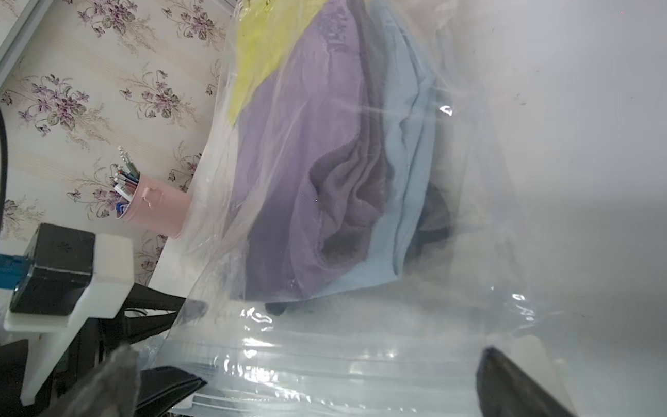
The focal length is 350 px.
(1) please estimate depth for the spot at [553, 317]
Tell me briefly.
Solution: The spot at [553, 317] is at a depth of 23cm.
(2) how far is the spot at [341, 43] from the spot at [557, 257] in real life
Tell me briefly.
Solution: From the spot at [557, 257] to the spot at [341, 43] it is 22cm.
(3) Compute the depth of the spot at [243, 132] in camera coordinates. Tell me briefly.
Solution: In camera coordinates, the spot at [243, 132] has a depth of 43cm.
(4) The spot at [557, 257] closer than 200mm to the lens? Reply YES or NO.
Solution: NO.
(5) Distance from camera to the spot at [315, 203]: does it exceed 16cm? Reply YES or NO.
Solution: YES.
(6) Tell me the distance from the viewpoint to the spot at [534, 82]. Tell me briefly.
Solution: The spot at [534, 82] appears at a camera distance of 28cm.
